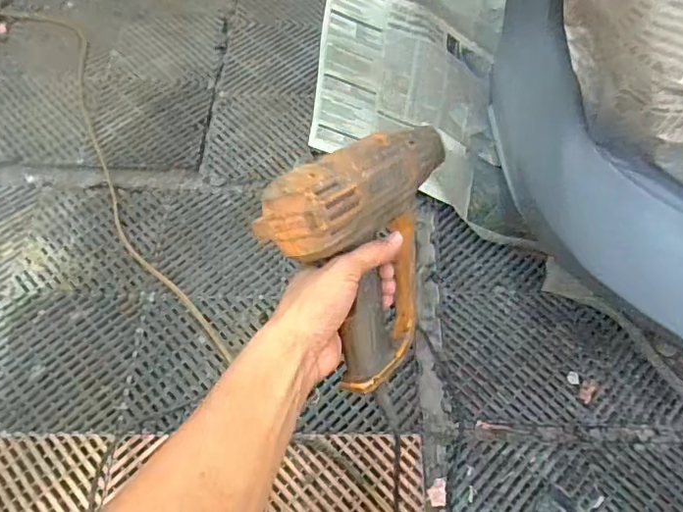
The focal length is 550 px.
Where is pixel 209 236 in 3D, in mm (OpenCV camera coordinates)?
(-208, -30, 881)

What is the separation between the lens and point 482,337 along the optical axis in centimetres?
80.8

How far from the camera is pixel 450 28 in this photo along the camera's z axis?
0.664 meters

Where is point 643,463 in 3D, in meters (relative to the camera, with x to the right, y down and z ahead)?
(0.407, 0.279, 0.720)

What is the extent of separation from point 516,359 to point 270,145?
0.548 meters

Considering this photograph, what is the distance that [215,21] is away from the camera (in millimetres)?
1148

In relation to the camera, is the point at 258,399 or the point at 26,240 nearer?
the point at 258,399

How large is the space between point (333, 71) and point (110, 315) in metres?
0.492

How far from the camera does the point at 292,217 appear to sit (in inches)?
16.17

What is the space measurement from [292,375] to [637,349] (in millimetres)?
626

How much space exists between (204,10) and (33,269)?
64.5 cm

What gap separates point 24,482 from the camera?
700mm

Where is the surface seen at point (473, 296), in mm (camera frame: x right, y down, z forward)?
(206, 64, 846)

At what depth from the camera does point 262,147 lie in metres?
0.975

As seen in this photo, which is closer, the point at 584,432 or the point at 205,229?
the point at 584,432

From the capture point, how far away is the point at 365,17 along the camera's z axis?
29.27 inches

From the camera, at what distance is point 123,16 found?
114.1cm

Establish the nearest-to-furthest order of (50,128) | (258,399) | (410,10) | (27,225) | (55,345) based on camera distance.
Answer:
(258,399) < (410,10) < (55,345) < (27,225) < (50,128)

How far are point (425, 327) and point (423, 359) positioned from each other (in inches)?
2.07

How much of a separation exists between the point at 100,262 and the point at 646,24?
2.576 feet

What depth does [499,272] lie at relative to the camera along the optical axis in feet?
2.814

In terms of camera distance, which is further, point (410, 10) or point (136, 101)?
point (136, 101)

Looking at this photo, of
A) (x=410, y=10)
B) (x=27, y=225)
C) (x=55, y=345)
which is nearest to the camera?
(x=410, y=10)
